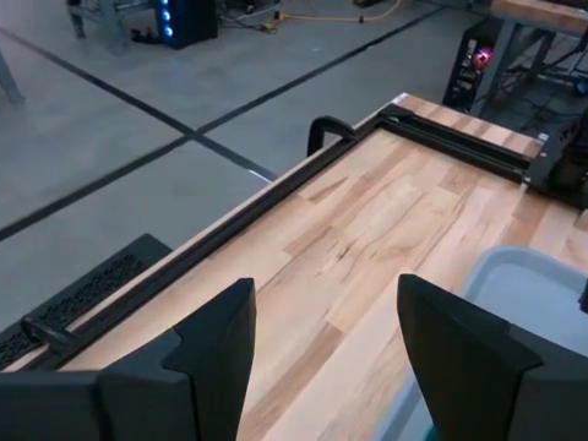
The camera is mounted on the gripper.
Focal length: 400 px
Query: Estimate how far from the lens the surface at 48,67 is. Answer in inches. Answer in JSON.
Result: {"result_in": 124.2}
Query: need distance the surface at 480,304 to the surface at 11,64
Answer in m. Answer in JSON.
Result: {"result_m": 3.912}
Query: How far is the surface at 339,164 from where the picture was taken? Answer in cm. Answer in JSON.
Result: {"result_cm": 77.1}
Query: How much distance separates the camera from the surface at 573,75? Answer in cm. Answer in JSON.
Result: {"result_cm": 276.6}
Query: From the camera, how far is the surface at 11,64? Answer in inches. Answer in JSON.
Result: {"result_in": 124.9}
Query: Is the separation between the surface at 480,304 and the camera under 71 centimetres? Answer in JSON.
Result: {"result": true}
